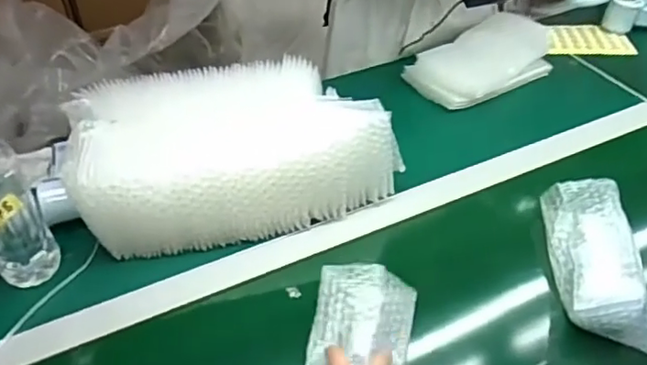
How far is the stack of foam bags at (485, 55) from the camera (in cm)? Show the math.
Endpoints: (413, 88), (549, 30)
Actual span ≈ 23.6 cm
Span in the image = √((549 − 413)² + (88 − 30)²) = 148 px
Focal length ≈ 600 px
Depth = focal length × actual span / span in the image = 600 × 23.6 / 148 = 95.7 cm
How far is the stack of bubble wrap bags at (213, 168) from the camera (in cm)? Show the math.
Endpoints: (62, 179), (393, 130)
Actual span ≈ 43.0 cm
Span in the image = √((393 − 62)² + (179 − 130)²) = 335 px
Depth = focal length × actual span / span in the image = 600 × 43.0 / 335 = 77.0 cm
